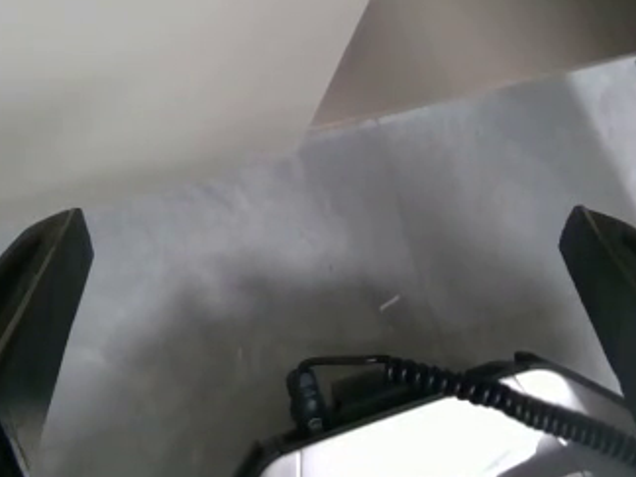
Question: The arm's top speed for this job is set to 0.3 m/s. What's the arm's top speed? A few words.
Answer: 0.3 m/s

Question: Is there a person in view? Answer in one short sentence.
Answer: No, nobody is in view.

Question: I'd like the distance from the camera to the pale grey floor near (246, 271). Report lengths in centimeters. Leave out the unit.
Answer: 72.4

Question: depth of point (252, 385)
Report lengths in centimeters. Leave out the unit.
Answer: 71.4

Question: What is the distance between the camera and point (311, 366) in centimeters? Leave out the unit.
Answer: 52.4

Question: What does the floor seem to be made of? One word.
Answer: Concrete

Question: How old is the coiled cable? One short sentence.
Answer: I can't tell the cable's age from a photo.

